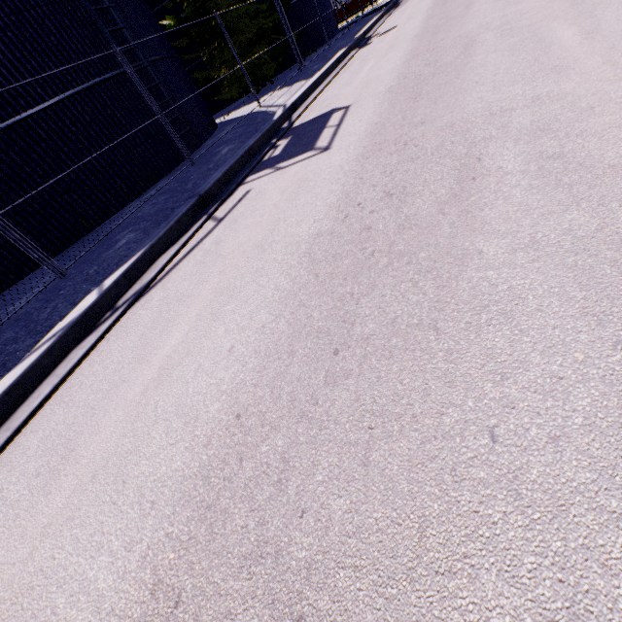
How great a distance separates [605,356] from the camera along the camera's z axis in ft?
4.43

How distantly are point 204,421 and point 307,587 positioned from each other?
119 centimetres

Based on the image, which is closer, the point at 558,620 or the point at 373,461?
the point at 558,620

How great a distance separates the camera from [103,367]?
3.31 m

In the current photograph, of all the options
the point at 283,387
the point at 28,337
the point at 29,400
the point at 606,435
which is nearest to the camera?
the point at 606,435

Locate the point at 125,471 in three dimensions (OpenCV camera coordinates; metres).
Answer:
(-1.26, 1.10, 2.12)

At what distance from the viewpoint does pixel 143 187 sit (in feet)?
33.9

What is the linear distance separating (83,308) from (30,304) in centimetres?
353

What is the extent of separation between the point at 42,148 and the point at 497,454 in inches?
466

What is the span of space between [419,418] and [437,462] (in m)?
0.21

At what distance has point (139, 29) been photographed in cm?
1080

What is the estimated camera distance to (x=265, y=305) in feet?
9.11

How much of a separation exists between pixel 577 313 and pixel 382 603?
60.5 inches

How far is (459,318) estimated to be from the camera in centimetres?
181

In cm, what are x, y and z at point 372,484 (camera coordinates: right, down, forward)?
(28, 78, 140)

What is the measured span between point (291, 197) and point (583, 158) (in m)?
3.13

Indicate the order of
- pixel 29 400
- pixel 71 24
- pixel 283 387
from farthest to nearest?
pixel 71 24 > pixel 29 400 > pixel 283 387

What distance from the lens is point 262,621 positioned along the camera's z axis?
1.23m

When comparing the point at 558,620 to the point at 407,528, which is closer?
the point at 558,620

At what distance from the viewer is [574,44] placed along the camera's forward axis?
12.4ft

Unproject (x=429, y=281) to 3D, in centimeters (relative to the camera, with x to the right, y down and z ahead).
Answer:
(80, -20, 211)

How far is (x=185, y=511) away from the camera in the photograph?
5.64 ft

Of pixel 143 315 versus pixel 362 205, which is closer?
pixel 362 205
